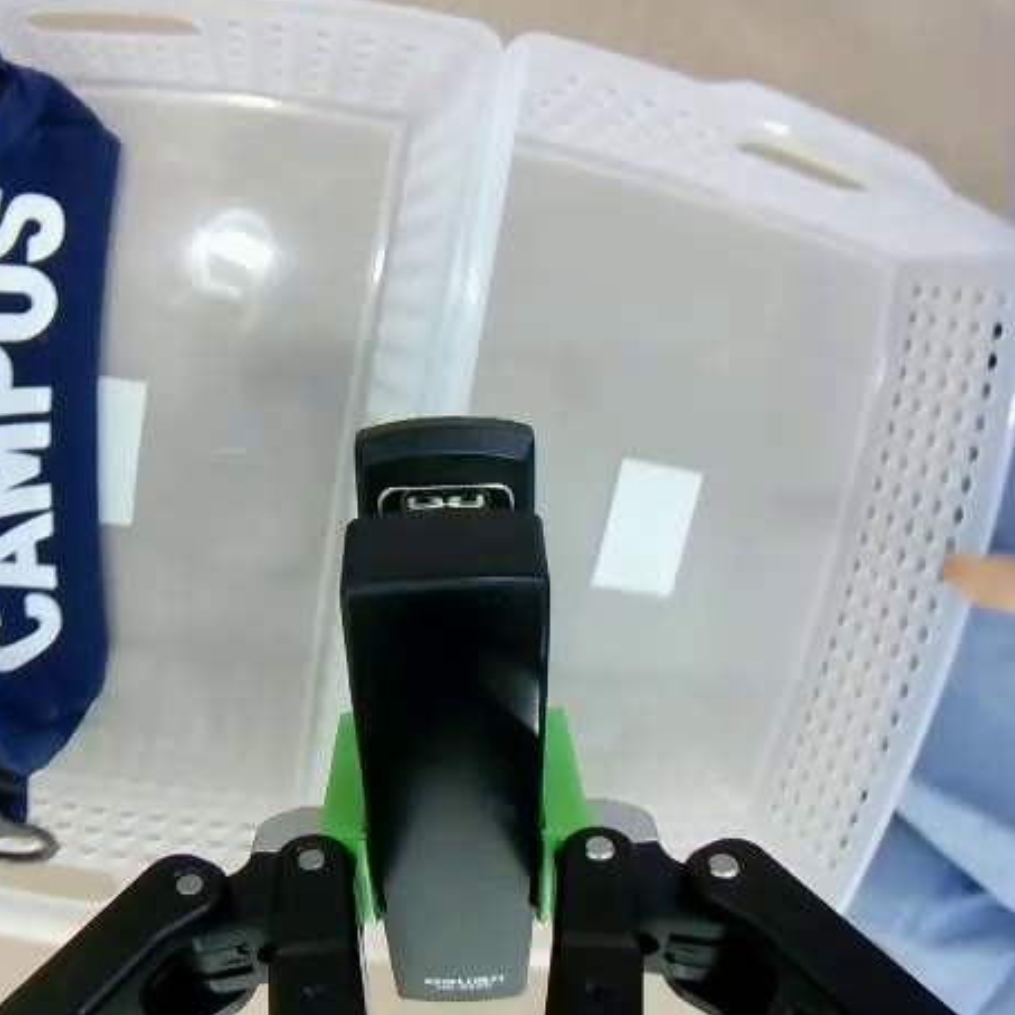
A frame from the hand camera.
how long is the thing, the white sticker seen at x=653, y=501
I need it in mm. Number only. 51
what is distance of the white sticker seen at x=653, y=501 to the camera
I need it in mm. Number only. 305
